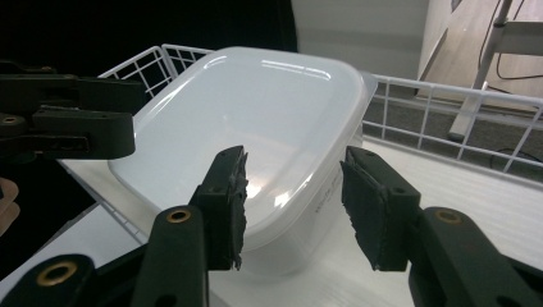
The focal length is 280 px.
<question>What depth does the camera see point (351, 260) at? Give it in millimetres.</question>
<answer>The camera is 148 mm from point (351, 260).</answer>
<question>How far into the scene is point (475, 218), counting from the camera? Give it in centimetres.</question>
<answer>15.4 cm from the camera.</answer>
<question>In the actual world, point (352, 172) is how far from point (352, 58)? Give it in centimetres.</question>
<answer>I'd say 178.6 cm.</answer>
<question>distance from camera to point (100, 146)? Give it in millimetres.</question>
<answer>135 mm, roughly.</answer>
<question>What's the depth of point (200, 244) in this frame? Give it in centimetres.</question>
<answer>6.0 cm, roughly.</answer>
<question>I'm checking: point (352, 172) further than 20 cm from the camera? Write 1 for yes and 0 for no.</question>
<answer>0</answer>
